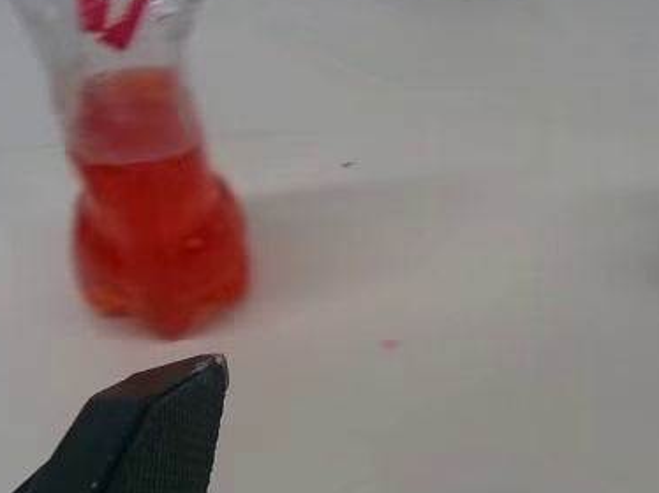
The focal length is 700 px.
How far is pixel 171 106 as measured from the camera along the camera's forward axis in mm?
199

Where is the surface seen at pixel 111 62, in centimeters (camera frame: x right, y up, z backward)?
(-5.4, 4.6, -18.5)

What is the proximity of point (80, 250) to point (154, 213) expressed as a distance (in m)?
0.03

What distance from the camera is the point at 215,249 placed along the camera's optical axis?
0.742ft

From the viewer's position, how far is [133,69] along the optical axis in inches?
7.39

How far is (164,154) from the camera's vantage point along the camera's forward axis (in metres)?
0.20

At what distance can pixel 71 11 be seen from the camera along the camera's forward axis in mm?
178

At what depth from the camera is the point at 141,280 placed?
218mm

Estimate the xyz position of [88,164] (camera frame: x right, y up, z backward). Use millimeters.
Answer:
(-65, 22, -198)

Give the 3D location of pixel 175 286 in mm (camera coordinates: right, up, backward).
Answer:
(-47, -13, -222)

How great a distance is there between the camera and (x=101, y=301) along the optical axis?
22.9 cm

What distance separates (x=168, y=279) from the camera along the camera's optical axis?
22.0 cm

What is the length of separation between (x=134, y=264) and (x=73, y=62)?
0.06m

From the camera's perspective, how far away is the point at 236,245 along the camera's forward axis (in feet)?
0.78
